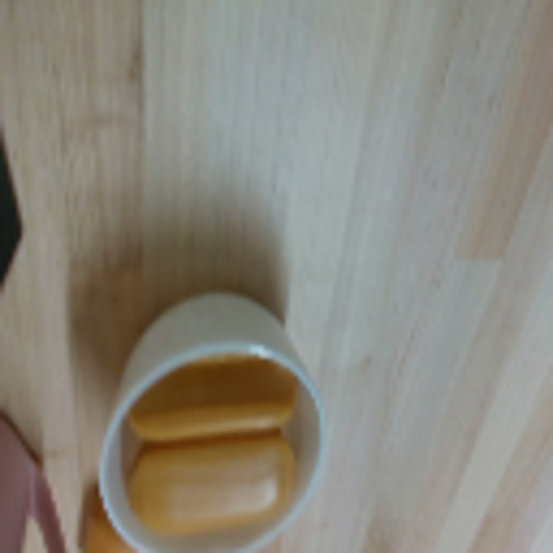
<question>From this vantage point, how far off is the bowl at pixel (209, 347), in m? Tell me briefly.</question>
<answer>The bowl at pixel (209, 347) appears at a camera distance of 0.241 meters.</answer>
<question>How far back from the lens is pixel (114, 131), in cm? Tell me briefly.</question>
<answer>From the viewpoint of this photo, pixel (114, 131) is 23.0 centimeters away.</answer>
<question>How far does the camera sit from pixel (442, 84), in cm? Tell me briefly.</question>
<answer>The range from the camera to pixel (442, 84) is 24.5 centimeters.</answer>
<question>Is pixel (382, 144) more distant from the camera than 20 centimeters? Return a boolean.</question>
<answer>True</answer>
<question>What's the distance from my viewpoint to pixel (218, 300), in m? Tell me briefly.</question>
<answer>The estimated depth of pixel (218, 300) from the camera is 0.268 meters.</answer>
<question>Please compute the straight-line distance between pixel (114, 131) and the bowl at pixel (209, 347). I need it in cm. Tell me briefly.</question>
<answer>The distance separating pixel (114, 131) and the bowl at pixel (209, 347) is roughly 8.1 centimeters.</answer>
